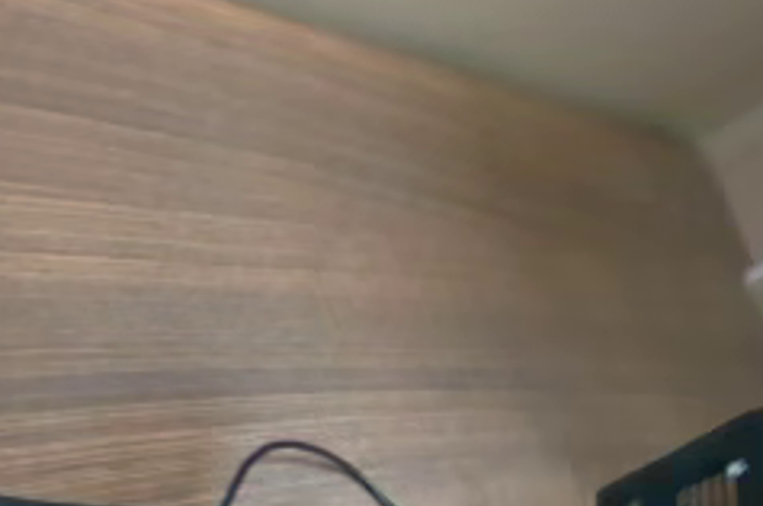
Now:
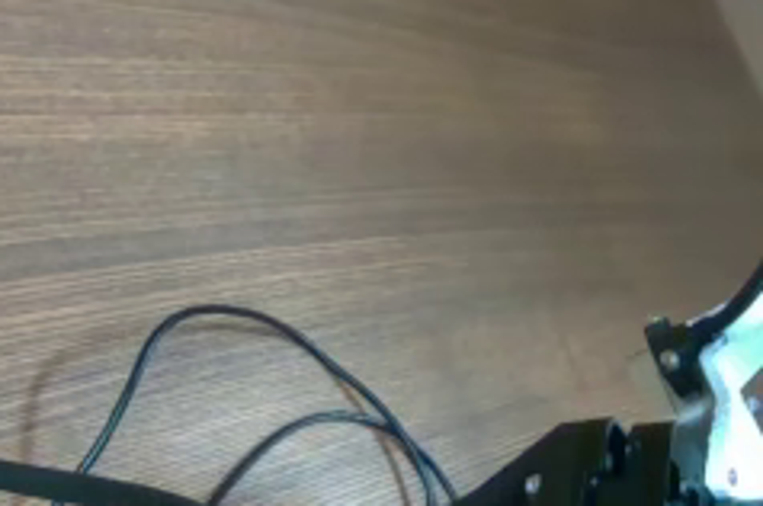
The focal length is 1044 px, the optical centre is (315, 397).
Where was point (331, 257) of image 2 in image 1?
[389, 405]
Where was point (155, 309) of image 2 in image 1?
[241, 439]
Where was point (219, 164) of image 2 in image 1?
[299, 315]
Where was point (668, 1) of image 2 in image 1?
[684, 194]
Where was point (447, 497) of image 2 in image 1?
out of view
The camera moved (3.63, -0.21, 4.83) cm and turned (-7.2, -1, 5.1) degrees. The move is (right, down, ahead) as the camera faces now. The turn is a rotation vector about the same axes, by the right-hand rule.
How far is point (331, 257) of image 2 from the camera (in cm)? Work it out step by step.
In image 1: (389, 405)
Lens distortion: small
With the camera's turn undone = (389, 405) rotated by (7.2, 1, -5.1) degrees = (402, 266)
Disparity in x = 402 - 331 = 71 px
Pixels from centre = 402 - 315 = 87 px
Depth = (focal length × move right - pixels from centre × move ahead) / disparity = (1044 × 3.63 - 87 × 4.83) / 71 = (3789.72 - 420.21) / 71 = 3369.51 / 71 = 47.5 cm
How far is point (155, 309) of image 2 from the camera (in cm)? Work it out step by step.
In image 1: (241, 439)
Lens distortion: small
With the camera's turn undone = (241, 439) rotated by (7.2, 1, -5.1) degrees = (257, 313)
Disparity in x = 257 - 155 = 102 px
Pixels from centre = 257 - 315 = -58 px
Depth = (focal length × move right - pixels from centre × move ahead) / disparity = (1044 × 3.63 - (-58) × 4.83) / 102 = (3789.72 - (-280.14)) / 102 = 4069.86 / 102 = 39.9 cm
